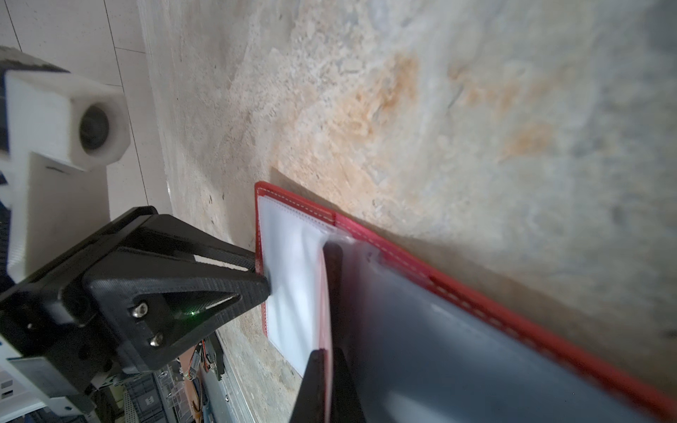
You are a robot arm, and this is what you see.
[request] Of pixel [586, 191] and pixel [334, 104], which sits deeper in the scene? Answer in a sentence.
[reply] The farther one is pixel [334, 104].
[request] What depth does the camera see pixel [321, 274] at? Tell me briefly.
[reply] 10.8 cm from the camera.
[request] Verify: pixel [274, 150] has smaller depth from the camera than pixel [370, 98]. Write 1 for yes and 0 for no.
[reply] 0
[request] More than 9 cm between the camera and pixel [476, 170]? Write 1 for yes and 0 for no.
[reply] 0
